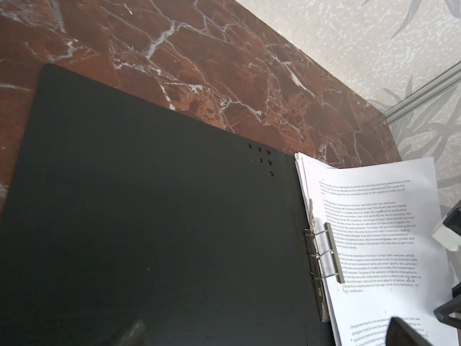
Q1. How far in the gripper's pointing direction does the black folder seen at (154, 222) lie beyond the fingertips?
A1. About 10.2 centimeters.

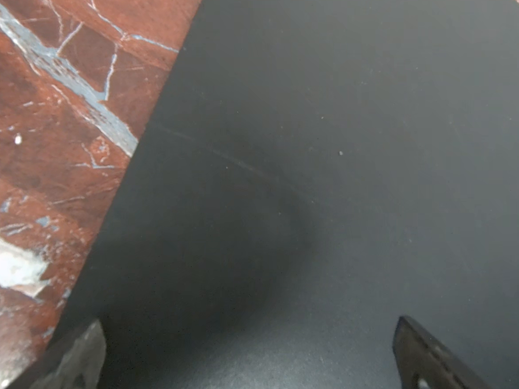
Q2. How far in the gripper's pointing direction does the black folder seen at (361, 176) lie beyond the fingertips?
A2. About 5.9 centimeters.

